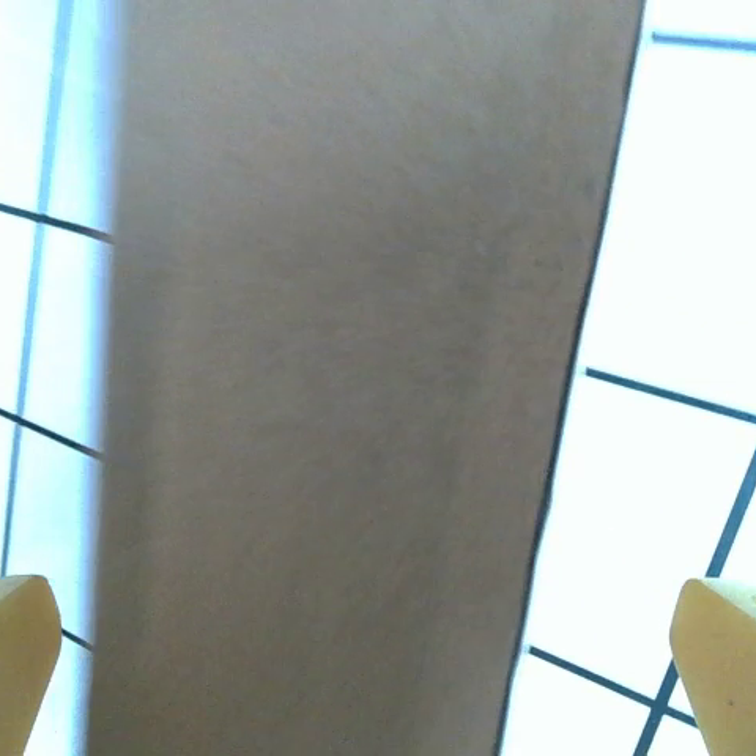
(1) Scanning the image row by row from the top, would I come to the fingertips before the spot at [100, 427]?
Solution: No.
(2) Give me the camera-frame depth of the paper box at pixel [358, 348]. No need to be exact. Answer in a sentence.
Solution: That's 9 inches.
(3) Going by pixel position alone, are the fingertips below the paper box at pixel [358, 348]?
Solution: Yes.
